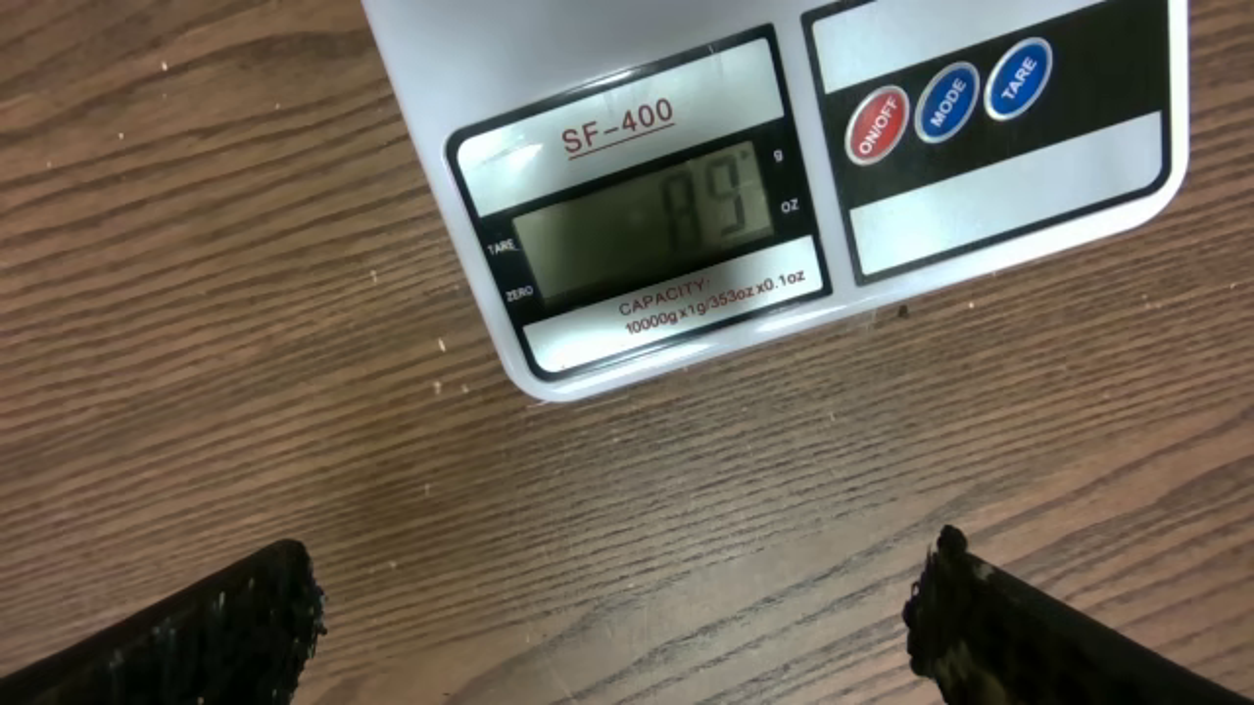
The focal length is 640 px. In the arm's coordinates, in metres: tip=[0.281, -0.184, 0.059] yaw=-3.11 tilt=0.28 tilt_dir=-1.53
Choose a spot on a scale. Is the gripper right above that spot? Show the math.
Scale: at (729, 169)
Where the gripper would land: (627, 440)
Error right in the picture ≈ 0.021 m
Error up in the picture ≈ 0.064 m
Picture right, in the arm's axes = (cos(yaw), sin(yaw)) = (cos(-3.11), sin(-3.11)) = (-1.000, -0.032)
Picture up, in the arm's axes = (-sin(yaw), cos(yaw)) = (0.032, -1.000)
Move = error right · picture right + error up · picture up = 0.021 · (-1.000, -0.032) + 0.064 · (0.032, -1.000) = (-0.019, -0.065) m
Goal = tip + move = (0.281, -0.184) + (-0.019, -0.065) = (0.262, -0.249) m
Distance to move = √((-0.019)² + (-0.065)²) = 0.068 m
Lined up (within 0.02 m)? 0.068 ≥ 0.02, so no
